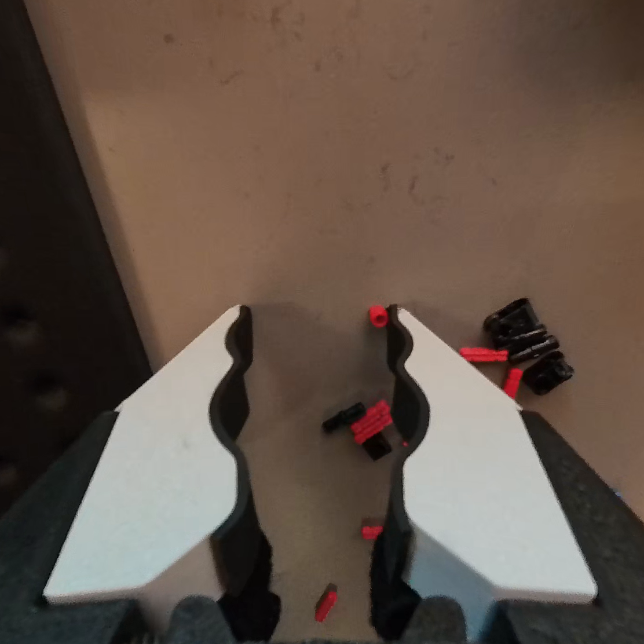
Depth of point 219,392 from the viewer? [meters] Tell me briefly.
Point 219,392 sits 0.097 metres from the camera.
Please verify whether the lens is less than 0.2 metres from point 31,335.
yep
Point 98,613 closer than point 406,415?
yep
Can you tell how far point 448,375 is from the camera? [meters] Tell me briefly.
In this image, the depth of point 448,375 is roughly 0.102 metres.
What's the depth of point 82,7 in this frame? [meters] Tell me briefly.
Point 82,7 has a depth from the camera of 0.131 metres.
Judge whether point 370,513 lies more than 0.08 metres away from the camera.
yep
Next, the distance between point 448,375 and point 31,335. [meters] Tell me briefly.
Measured in 3D, the distance from point 448,375 to point 31,335 is 0.117 metres.
